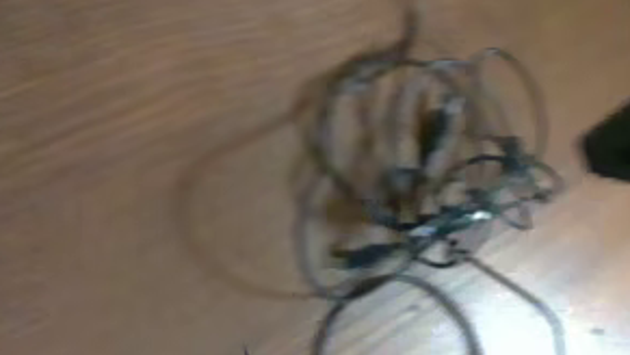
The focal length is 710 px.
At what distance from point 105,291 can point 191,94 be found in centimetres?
10.9

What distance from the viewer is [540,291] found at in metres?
0.495

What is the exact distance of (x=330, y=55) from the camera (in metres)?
0.437

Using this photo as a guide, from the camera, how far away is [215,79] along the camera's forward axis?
0.400 m

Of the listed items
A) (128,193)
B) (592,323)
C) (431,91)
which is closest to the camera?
(128,193)

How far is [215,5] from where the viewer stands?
40.6cm

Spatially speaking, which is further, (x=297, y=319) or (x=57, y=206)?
(x=297, y=319)

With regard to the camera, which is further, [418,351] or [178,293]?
[418,351]

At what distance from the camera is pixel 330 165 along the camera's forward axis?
426 mm

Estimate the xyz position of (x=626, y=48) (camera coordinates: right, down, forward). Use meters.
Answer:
(0.275, -0.115, 0.585)

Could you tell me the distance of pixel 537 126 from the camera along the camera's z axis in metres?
0.517

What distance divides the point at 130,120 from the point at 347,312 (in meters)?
0.159

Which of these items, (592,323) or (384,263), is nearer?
(384,263)

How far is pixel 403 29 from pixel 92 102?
20.1 centimetres

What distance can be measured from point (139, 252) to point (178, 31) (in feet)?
0.385

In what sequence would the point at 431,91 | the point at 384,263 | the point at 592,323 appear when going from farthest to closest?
the point at 592,323, the point at 431,91, the point at 384,263

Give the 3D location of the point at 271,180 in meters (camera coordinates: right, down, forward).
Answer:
(-0.022, 0.002, 0.408)

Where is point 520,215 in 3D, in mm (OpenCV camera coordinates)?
(149, 28, 496)

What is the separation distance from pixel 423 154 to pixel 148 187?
175mm

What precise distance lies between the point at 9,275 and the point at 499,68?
33.5 centimetres

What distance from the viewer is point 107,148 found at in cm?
36.9

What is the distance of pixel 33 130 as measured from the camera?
35.6 centimetres

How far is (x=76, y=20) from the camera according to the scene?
371 millimetres
